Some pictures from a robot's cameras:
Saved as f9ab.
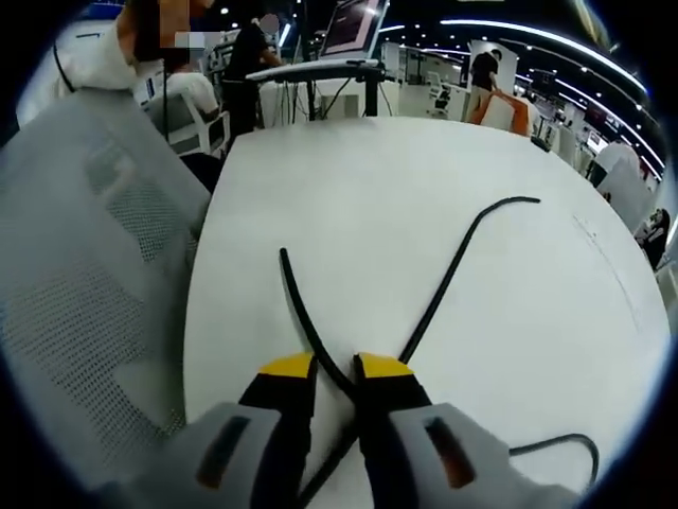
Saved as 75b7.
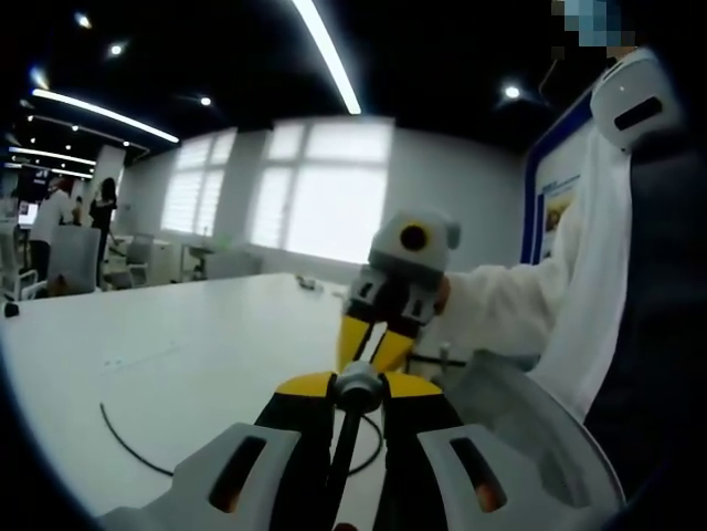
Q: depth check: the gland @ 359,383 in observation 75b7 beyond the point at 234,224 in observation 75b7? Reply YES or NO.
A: NO
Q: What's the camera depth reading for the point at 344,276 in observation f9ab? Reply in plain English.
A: I'd estimate 16.5 centimetres.
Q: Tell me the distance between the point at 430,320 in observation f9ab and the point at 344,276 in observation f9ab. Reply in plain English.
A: It's about 7.0 centimetres.
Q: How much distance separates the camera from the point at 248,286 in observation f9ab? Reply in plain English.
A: It's roughly 16.0 centimetres from the lens.
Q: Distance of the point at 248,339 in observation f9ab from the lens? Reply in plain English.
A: Maybe 13.1 centimetres.
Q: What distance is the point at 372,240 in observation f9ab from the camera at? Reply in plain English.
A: Close to 18.9 centimetres.
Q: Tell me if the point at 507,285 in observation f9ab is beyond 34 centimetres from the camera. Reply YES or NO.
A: NO
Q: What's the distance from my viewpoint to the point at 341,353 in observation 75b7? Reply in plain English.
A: Close to 15.8 centimetres.
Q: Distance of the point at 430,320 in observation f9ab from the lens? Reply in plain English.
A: The depth is 13.6 centimetres.
